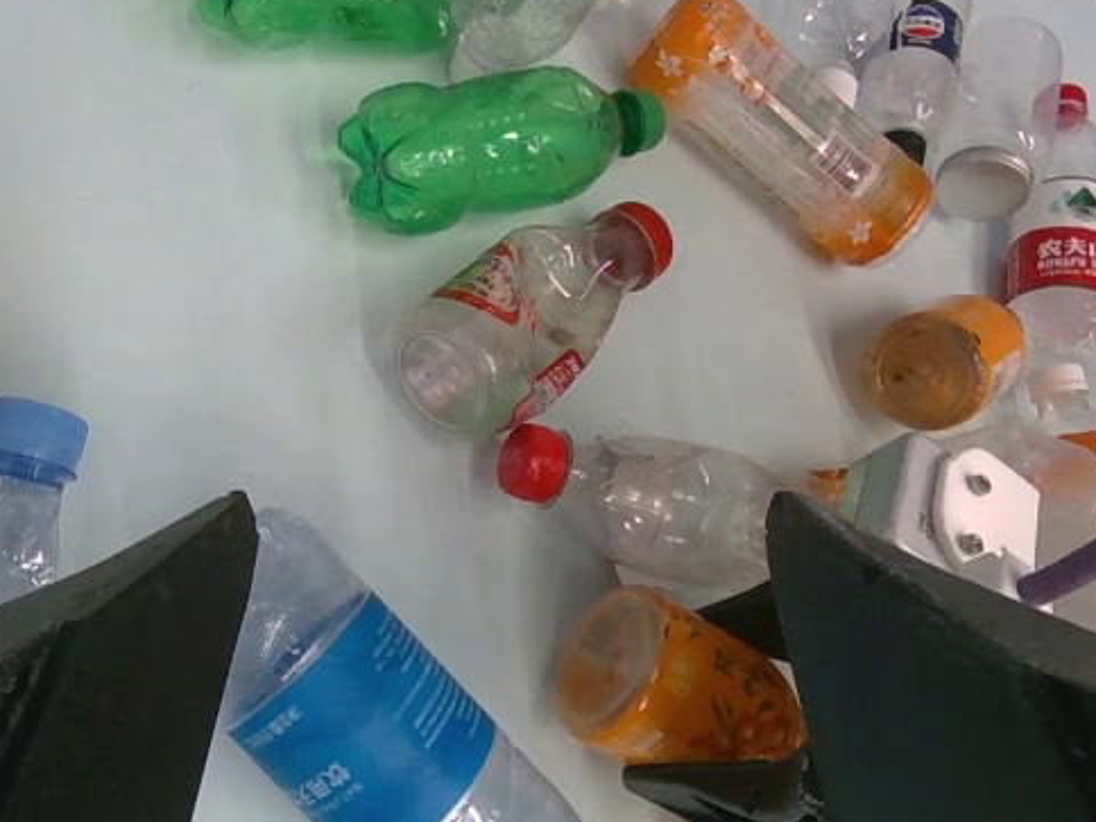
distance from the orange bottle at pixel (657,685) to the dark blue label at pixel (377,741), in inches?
about 4.3 in

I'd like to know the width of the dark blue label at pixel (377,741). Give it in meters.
about 0.061 m

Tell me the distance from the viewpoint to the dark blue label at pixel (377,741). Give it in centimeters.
about 27.2 cm

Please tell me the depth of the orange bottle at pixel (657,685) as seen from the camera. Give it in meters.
about 0.326 m

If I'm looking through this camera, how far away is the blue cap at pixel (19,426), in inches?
about 10.8 in

